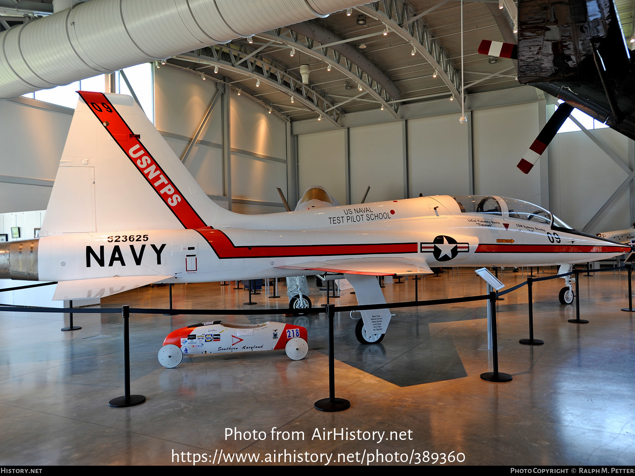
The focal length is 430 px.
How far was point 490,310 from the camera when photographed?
19.9 feet

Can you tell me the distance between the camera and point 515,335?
7.07 meters

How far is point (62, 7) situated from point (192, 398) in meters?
10.1

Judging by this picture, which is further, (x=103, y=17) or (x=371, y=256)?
(x=103, y=17)

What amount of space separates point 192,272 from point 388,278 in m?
9.84

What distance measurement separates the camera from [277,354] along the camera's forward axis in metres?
6.15

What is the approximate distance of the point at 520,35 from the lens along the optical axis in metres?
3.67

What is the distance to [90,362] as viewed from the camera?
5.92 metres

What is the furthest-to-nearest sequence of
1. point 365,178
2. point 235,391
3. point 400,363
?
1. point 365,178
2. point 400,363
3. point 235,391

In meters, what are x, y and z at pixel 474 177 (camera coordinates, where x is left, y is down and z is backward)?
(-8.39, -3.25, -22.81)

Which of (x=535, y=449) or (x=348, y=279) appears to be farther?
(x=348, y=279)

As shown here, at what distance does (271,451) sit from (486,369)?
3.13 metres

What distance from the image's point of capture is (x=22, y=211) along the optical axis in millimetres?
11984

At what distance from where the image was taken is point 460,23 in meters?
16.9

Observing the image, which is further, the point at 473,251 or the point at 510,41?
the point at 510,41

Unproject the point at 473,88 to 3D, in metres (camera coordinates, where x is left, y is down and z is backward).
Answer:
(-8.18, -7.88, -22.41)

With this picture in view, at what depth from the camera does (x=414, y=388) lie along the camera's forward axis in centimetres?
460

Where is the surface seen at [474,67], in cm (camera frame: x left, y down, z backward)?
(-752, -816, -2039)

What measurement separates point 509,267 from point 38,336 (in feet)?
72.1

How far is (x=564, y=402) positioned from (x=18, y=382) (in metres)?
6.01

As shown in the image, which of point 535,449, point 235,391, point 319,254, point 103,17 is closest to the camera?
point 535,449

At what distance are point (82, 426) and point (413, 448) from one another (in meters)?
2.82

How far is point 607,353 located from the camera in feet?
19.0
